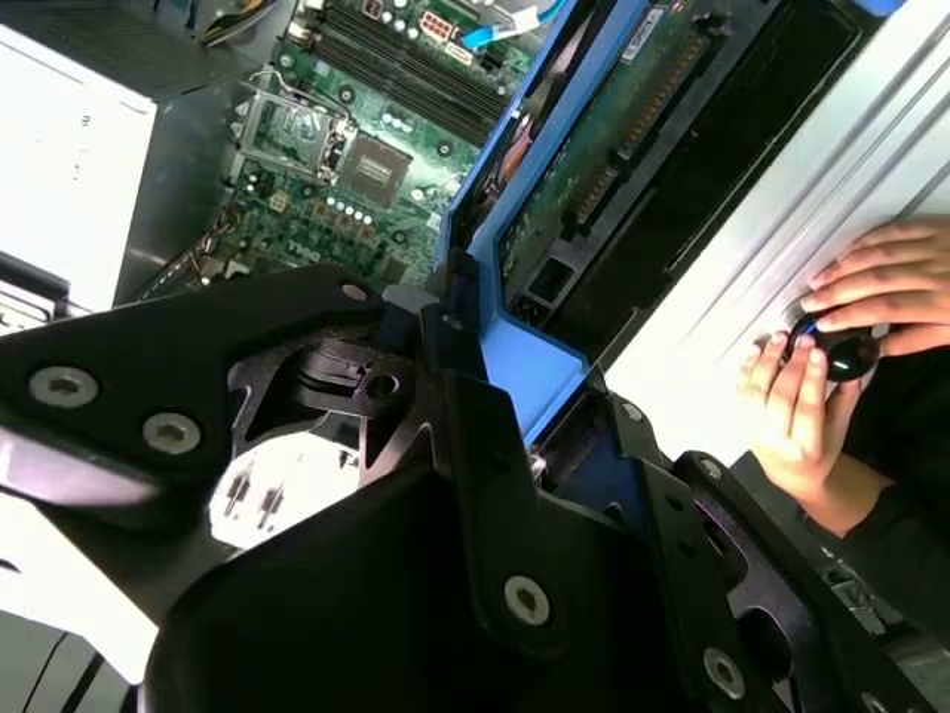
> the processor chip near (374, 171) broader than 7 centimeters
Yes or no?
no
